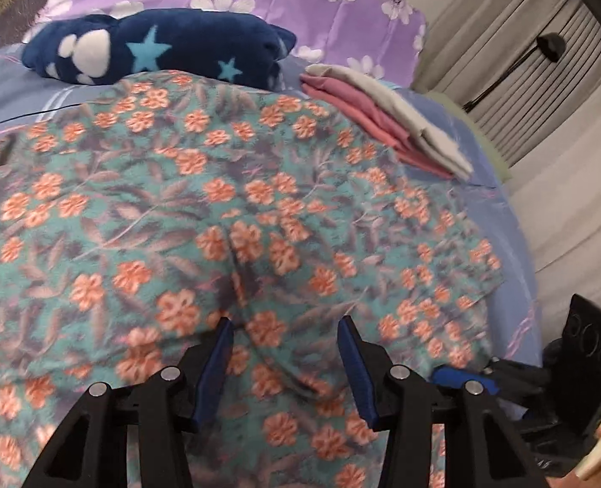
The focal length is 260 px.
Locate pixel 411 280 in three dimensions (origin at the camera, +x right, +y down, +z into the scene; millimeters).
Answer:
(89, 28, 194)

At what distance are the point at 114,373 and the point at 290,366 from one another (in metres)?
0.08

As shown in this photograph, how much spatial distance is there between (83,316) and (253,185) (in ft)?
0.42

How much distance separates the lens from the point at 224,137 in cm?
17.8

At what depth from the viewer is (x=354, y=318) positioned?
15.2 cm

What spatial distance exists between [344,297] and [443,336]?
107 mm

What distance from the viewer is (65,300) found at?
0.266 ft

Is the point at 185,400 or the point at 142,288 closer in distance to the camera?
the point at 185,400

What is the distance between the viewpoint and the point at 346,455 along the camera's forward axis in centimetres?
10.0

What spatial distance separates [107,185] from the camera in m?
0.12

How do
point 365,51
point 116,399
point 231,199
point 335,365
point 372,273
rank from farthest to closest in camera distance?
point 365,51 → point 372,273 → point 231,199 → point 335,365 → point 116,399

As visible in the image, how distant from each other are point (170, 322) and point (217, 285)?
0.099ft

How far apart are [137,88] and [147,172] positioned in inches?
3.70

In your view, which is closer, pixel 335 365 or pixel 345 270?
pixel 335 365

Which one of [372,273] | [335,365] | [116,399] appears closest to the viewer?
[116,399]

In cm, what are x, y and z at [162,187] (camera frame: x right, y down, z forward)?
(-8.0, -3.4, 13.5)

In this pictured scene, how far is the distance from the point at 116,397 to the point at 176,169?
132mm

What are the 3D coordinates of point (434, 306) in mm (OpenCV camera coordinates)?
(112, 51, 193)

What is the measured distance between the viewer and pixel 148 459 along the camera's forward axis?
36mm

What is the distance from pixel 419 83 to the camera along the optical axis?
114.5cm

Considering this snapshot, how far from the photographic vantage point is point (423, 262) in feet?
0.70

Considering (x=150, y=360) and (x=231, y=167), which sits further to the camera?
(x=231, y=167)

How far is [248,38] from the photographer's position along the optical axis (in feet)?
0.62
